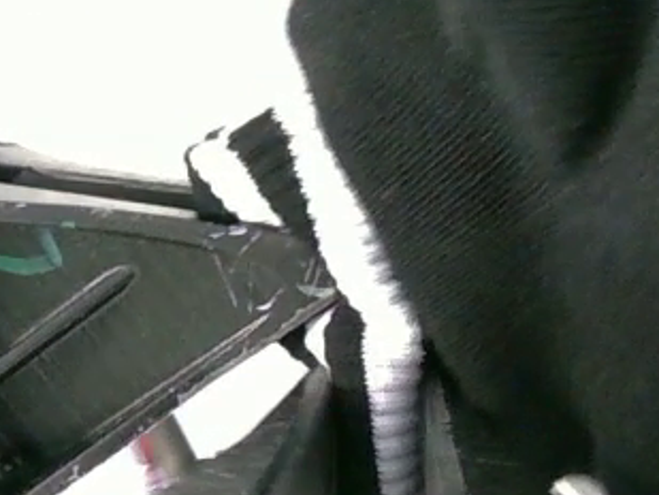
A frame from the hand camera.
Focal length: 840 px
What's the range from the camera to the spot at pixel x=434, y=382 in centimeters? No need to be exact.
Answer:
13 centimetres
What distance is the spot at pixel x=389, y=382 from the camera at in centimeters? No need to be exact.
Answer:
13 centimetres
Depth check: is the spot at pixel x=175, y=382 in front of the spot at pixel x=374, y=378 from the camera's point of view?
Answer:
No
